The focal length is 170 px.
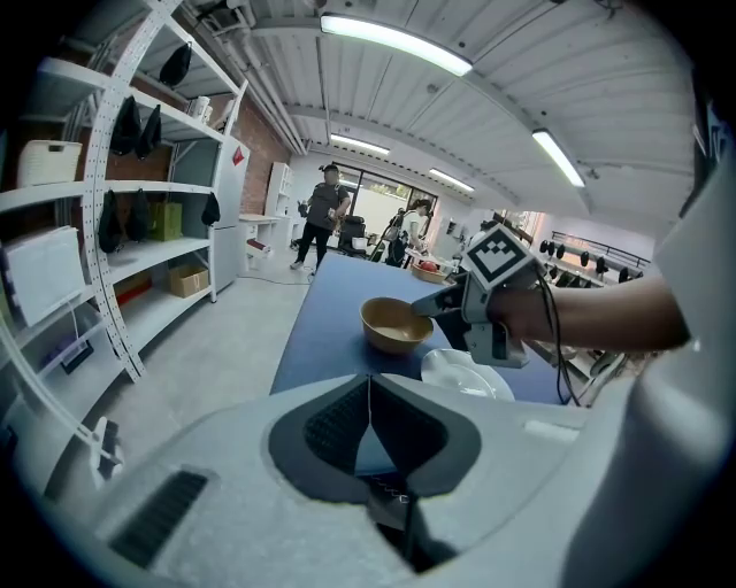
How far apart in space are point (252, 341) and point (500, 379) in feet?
4.817

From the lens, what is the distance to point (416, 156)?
3.490 metres

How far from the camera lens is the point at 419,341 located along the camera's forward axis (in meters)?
0.225

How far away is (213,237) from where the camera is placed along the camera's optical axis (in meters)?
1.162

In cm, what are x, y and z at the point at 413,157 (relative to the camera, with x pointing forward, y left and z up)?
(360.5, -110.3, 324.8)

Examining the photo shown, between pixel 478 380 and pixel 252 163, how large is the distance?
12.060ft

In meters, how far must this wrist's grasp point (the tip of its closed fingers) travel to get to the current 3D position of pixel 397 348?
0.130

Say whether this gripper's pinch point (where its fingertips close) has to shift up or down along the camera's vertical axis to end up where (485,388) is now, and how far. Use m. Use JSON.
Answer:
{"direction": "down", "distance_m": 0.092}

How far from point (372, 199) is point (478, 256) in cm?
532.2

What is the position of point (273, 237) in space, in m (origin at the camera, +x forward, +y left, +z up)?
(3.150, 1.904, 1.054)

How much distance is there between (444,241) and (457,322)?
18.536 feet

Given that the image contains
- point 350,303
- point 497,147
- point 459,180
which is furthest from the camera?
point 459,180

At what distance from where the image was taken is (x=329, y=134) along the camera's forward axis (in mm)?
3217

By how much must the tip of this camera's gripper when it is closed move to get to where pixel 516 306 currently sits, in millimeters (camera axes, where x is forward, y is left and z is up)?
(38, -146, 36)

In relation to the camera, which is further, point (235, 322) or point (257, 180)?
point (257, 180)

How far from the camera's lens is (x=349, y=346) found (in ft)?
0.807

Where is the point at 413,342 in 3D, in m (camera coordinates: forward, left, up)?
(0.224, -0.060, -0.071)

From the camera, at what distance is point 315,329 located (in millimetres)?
261

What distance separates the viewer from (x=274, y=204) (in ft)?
10.771

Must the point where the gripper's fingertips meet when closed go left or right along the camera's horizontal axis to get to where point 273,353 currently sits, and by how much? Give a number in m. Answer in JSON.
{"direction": "left", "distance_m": 0.703}

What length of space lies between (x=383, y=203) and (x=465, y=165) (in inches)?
98.04

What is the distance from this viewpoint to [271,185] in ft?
10.149

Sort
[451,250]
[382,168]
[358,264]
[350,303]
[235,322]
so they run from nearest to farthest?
[350,303] < [358,264] < [235,322] < [382,168] < [451,250]

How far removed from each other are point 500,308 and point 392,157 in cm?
520.2

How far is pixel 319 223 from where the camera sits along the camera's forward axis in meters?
2.325

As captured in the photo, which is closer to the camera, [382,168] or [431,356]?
[431,356]

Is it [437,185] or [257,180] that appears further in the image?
[437,185]
